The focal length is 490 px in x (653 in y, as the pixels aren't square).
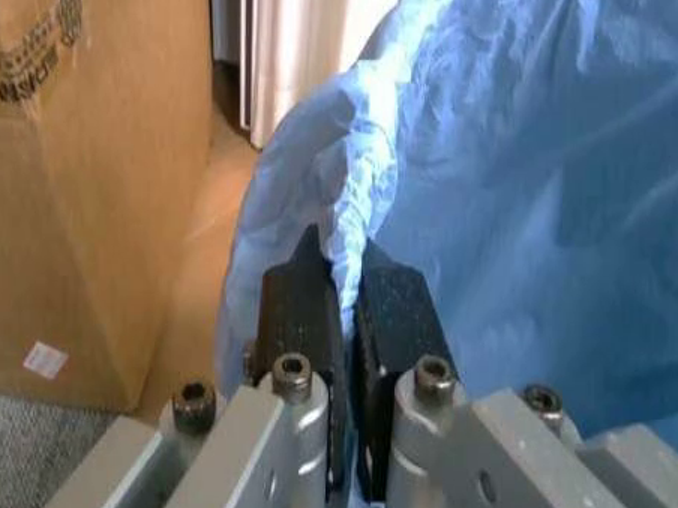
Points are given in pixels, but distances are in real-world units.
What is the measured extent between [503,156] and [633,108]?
47 millimetres

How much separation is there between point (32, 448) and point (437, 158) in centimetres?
45.9

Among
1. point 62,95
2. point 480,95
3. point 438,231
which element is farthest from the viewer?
point 62,95

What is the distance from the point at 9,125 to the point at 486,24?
255mm

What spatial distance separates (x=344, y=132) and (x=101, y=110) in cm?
27.3

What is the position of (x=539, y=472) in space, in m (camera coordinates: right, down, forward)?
(0.027, 0.022, 0.068)

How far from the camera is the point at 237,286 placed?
0.145 m

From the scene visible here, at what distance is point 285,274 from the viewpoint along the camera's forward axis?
0.109 meters

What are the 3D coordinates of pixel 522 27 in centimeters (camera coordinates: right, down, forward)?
(6.4, -6.0, 17.6)

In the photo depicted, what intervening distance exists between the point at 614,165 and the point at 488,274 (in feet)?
0.201

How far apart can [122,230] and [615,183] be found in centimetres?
34.5

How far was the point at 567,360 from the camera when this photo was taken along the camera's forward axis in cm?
24.2

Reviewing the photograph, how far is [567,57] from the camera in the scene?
18.6cm

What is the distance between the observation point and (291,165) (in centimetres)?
13.2

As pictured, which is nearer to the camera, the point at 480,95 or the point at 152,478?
the point at 152,478

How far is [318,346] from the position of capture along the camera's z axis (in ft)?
0.312

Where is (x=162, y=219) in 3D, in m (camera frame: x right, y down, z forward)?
(-0.180, -0.027, 0.480)

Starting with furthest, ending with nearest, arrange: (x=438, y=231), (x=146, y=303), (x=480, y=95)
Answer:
(x=146, y=303) > (x=438, y=231) > (x=480, y=95)

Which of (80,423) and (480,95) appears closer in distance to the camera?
(480,95)

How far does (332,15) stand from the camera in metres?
0.511

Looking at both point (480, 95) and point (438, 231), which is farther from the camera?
point (438, 231)

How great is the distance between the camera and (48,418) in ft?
1.535

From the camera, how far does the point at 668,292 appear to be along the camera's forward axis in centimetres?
21.5
